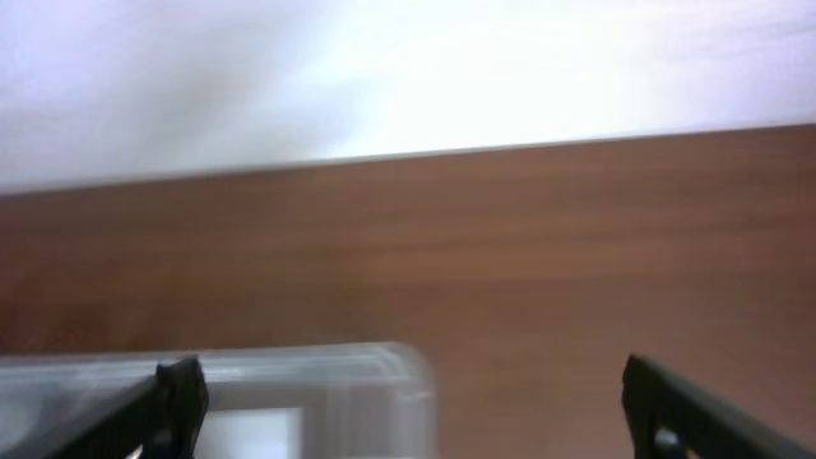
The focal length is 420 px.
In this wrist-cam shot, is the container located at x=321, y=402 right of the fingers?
Nope
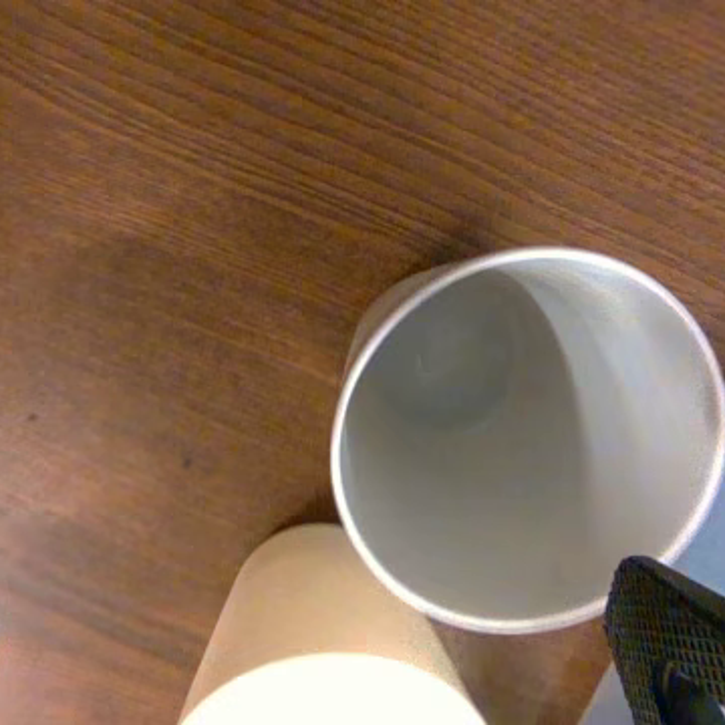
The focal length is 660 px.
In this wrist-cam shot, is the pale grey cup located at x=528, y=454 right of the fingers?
Yep
